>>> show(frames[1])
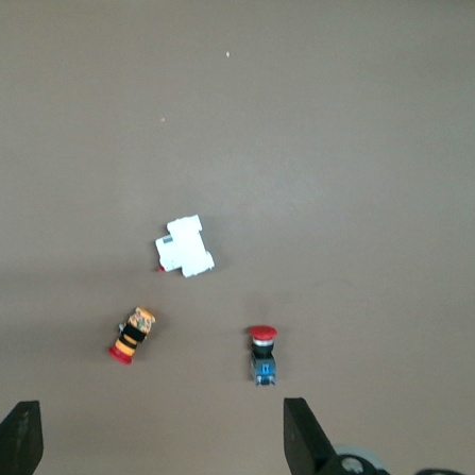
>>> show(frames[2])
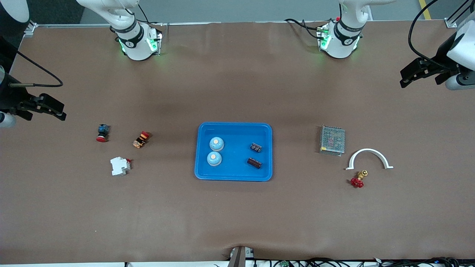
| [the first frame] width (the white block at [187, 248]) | 6.3 cm |
